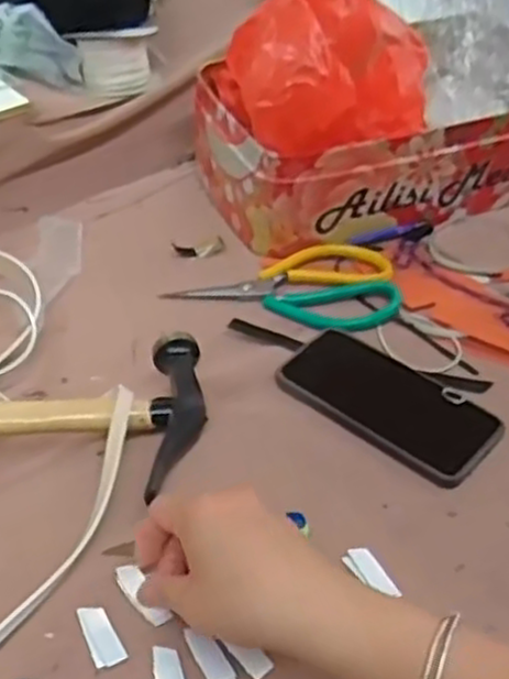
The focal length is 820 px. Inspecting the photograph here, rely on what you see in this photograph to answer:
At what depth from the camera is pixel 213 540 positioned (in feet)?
1.28

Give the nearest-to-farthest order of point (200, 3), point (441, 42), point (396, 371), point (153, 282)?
point (396, 371) → point (153, 282) → point (441, 42) → point (200, 3)

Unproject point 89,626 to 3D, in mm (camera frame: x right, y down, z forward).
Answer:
(-90, 158, 429)

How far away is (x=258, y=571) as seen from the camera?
0.38 metres

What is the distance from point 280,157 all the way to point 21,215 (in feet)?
0.84

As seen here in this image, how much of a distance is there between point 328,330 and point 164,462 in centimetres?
20.6

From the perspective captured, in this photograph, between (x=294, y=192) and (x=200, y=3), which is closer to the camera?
(x=294, y=192)

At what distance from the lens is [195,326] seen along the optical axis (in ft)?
2.13

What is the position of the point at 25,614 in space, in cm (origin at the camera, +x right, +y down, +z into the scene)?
(-12.7, 15.2, 43.0)

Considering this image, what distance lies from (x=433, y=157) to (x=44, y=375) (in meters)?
0.37

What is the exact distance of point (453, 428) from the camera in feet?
1.90

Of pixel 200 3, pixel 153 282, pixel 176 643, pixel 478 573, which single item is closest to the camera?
pixel 176 643

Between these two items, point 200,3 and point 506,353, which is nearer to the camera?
point 506,353

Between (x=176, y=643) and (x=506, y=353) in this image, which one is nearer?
(x=176, y=643)

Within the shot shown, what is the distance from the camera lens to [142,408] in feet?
1.74

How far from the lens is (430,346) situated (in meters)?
0.66

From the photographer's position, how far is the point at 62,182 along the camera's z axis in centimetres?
77.9

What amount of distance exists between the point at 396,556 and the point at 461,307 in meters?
0.26

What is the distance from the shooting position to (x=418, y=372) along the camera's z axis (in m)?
0.62

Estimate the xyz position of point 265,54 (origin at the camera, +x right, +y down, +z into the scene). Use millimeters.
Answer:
(7, -215, 660)

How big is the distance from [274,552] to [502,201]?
51.6cm

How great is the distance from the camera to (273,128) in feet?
2.18

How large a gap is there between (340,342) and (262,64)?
0.726ft
